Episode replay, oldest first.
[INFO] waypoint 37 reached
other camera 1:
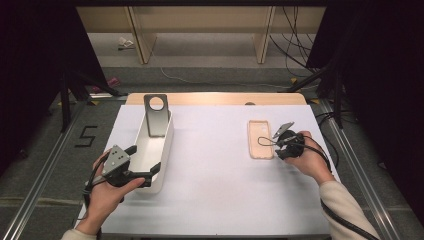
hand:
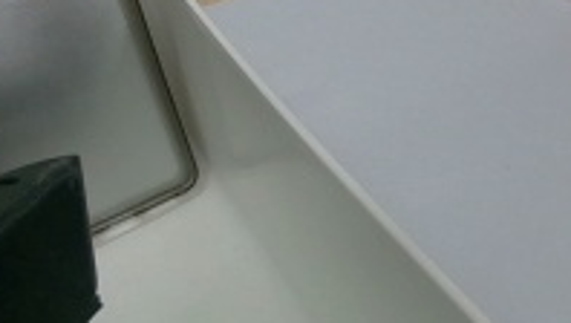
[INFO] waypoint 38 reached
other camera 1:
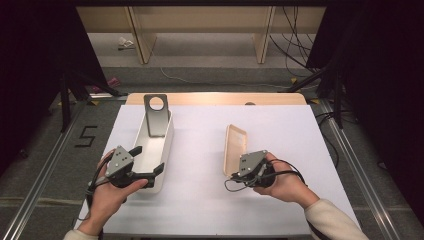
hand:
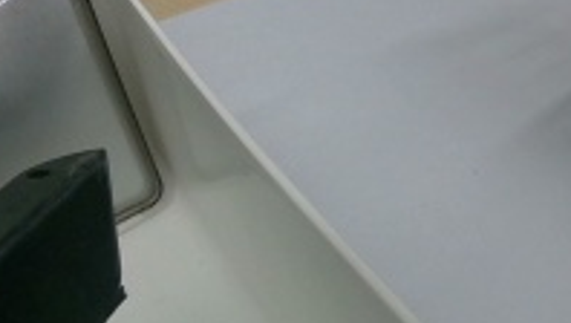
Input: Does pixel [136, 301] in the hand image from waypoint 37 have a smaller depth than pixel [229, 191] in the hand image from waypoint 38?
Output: No
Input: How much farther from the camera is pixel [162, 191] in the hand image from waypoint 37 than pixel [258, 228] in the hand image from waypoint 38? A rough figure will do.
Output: 9 cm
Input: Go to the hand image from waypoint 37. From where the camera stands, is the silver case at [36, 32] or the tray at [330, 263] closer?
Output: The tray
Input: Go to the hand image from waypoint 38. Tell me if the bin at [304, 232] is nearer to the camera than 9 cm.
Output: No
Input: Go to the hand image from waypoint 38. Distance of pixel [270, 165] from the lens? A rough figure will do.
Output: About 17 cm
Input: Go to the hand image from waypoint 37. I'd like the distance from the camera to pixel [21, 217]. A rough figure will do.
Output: About 8 cm
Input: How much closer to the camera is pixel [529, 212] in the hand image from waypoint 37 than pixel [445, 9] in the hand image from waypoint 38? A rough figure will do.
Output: 14 cm
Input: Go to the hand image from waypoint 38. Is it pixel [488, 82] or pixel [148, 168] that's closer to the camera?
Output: Pixel [148, 168]
